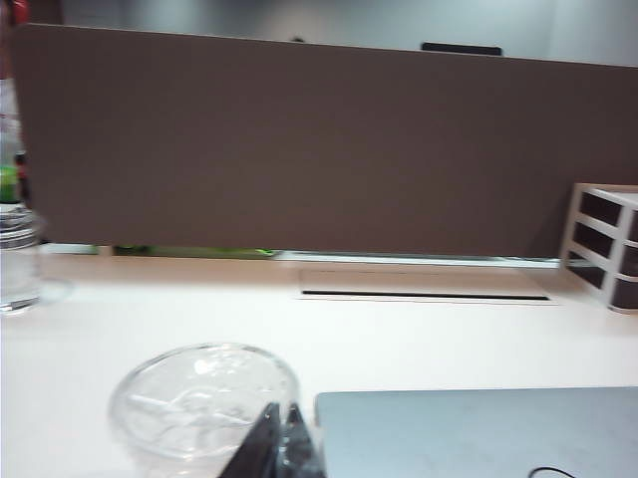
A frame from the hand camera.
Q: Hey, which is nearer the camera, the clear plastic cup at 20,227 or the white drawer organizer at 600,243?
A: clear plastic cup
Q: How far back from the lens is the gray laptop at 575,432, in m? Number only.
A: 0.37
